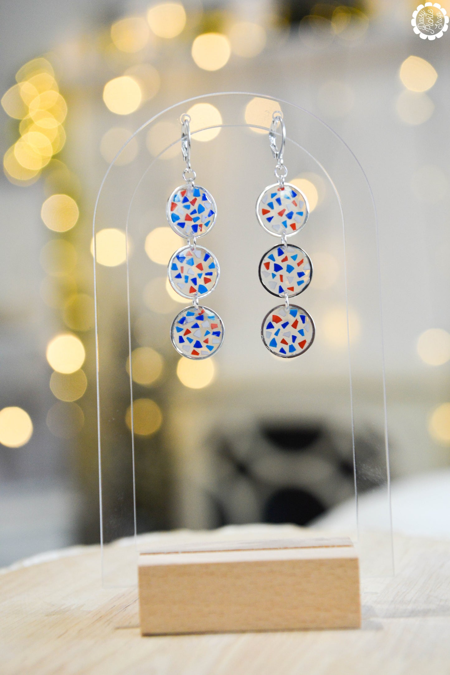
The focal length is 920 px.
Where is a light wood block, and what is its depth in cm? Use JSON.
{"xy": [250, 586], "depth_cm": 20.9}
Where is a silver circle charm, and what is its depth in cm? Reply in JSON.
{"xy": [282, 209], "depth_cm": 24.8}
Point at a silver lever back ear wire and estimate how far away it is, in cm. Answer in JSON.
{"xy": [273, 145], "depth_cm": 25.3}
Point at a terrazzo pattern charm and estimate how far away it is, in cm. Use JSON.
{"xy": [191, 211], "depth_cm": 24.8}
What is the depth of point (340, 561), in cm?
20.9
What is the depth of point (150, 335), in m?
0.27
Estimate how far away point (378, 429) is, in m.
0.25
